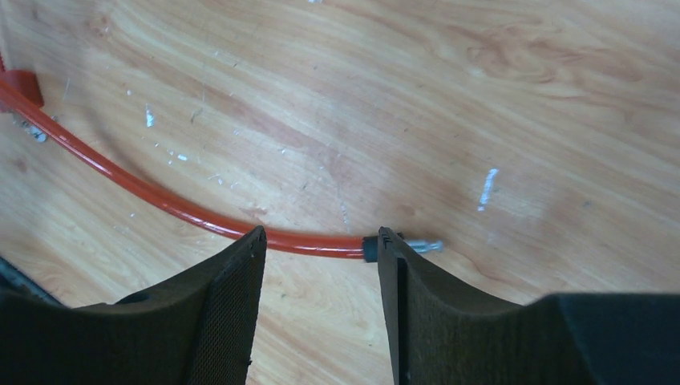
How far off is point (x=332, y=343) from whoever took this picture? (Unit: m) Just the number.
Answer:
0.255
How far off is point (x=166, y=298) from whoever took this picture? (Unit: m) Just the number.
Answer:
0.073
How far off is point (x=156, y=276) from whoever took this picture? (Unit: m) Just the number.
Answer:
0.301
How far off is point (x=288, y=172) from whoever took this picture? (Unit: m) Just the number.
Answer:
0.241
